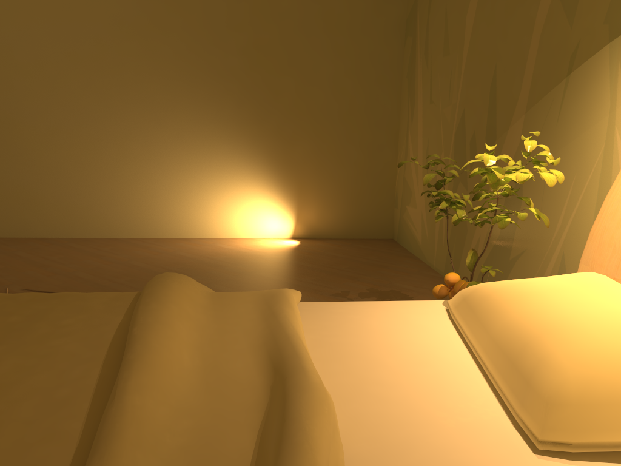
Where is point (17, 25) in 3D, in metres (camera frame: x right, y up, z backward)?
(-2.17, 1.53, -3.98)

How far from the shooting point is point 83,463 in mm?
821

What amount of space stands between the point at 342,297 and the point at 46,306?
179 cm

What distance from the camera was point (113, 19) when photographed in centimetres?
406

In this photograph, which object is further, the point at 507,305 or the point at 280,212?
the point at 280,212

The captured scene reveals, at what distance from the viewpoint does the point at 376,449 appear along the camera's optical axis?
3.10 feet

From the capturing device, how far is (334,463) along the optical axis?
2.69ft

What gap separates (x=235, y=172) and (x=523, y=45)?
2.49 metres

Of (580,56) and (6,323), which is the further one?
(580,56)

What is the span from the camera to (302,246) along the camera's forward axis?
428 centimetres

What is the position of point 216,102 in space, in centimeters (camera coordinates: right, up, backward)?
(-75, 104, -427)

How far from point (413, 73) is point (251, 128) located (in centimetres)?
134

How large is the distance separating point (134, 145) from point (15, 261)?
1.25 m

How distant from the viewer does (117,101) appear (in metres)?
4.18

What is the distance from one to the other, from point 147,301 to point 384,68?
354 centimetres

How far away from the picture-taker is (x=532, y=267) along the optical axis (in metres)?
2.47

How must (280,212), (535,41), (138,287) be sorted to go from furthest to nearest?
(280,212), (138,287), (535,41)

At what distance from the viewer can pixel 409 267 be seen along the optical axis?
3.74m

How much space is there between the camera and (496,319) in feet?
4.38

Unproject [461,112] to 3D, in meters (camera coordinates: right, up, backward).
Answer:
(0.91, 0.73, -3.26)

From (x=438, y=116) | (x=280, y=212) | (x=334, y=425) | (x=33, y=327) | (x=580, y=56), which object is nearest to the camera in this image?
(x=334, y=425)

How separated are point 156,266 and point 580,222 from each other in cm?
254

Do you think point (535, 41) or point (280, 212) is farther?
point (280, 212)
